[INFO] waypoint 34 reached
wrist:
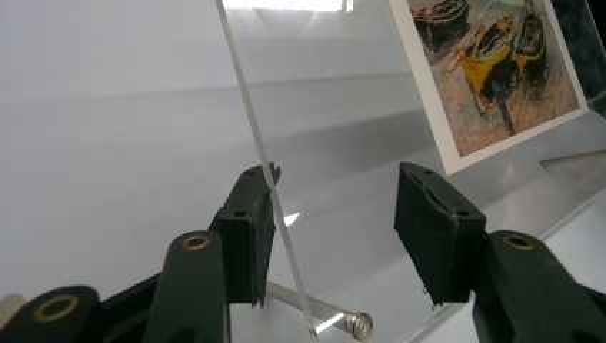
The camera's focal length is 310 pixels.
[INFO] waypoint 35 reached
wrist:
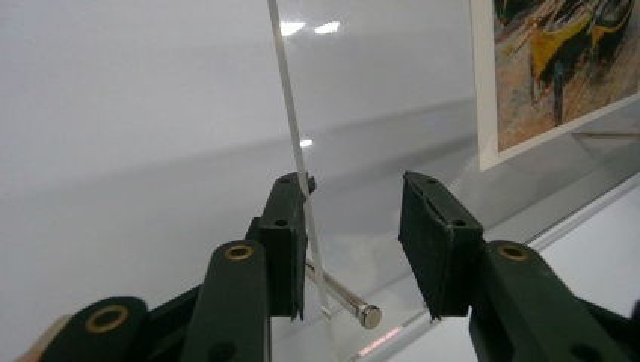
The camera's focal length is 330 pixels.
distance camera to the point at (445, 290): 8 cm.
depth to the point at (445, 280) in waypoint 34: 8 cm.
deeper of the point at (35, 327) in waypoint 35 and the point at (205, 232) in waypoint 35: The point at (205, 232) in waypoint 35.
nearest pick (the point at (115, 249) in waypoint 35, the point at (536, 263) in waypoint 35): The point at (536, 263) in waypoint 35.
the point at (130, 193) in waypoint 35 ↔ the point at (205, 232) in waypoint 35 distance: 5 cm.
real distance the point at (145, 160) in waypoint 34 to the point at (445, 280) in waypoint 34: 17 cm.
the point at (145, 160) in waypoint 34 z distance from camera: 18 cm.
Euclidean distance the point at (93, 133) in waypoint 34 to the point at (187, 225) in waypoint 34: 8 cm.
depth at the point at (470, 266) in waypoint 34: 7 cm.
